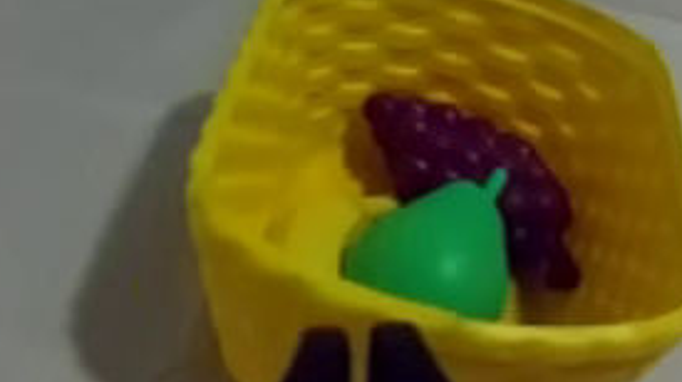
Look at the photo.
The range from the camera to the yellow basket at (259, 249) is 11.4 in.
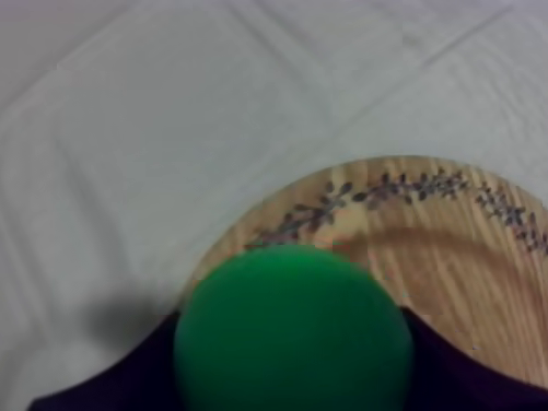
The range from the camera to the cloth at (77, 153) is 13.3 in.
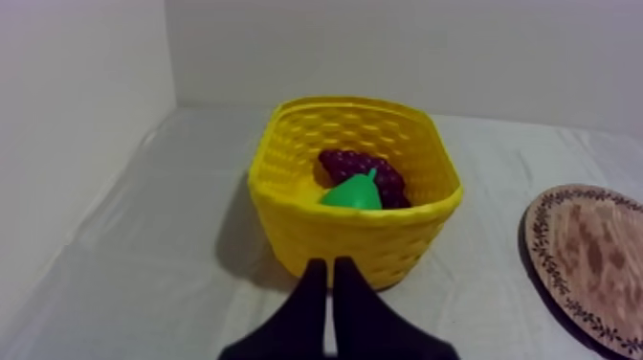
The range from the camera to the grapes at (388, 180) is 17.1 in.
